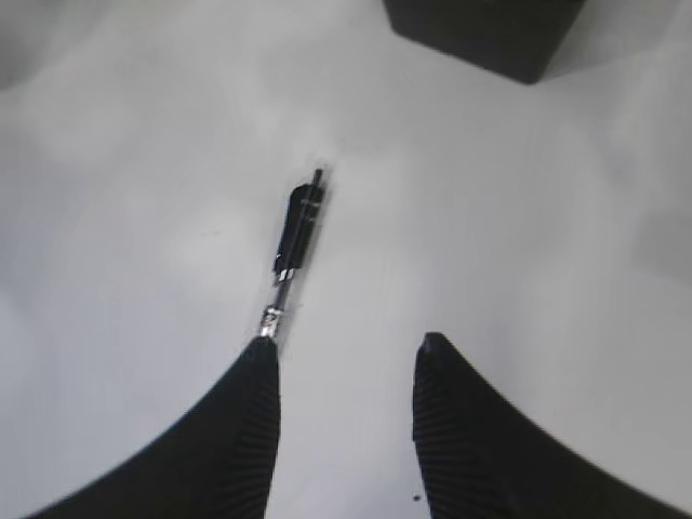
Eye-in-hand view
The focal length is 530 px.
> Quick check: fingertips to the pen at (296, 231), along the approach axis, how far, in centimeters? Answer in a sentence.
The gripper's remaining advance to be level with the pen at (296, 231) is 14.1 cm.
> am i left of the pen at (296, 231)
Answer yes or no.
no
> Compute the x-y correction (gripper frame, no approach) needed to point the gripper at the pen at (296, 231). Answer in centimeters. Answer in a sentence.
To center the pen at (296, 231) on the tool axis, the gripper moves 2.0 cm to the left and 3.2 cm down.
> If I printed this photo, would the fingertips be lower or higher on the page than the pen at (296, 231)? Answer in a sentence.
The fingertips are lower in the photo.
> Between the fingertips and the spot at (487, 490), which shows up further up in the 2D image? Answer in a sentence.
The fingertips are further up in the 2D image.
